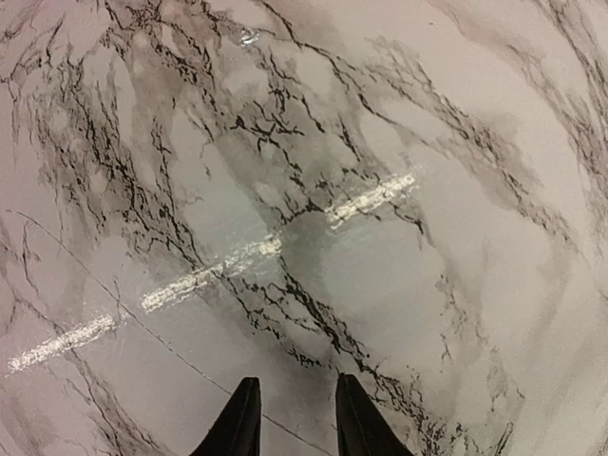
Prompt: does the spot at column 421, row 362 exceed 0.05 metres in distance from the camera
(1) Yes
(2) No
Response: 1

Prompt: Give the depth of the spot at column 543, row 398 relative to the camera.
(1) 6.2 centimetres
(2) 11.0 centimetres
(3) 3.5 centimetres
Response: 2

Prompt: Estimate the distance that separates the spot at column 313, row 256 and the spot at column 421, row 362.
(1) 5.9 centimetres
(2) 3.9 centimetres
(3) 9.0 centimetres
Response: 1

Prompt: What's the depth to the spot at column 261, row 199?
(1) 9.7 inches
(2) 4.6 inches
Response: 2

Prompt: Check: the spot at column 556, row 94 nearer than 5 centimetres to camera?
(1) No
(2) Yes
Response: 1

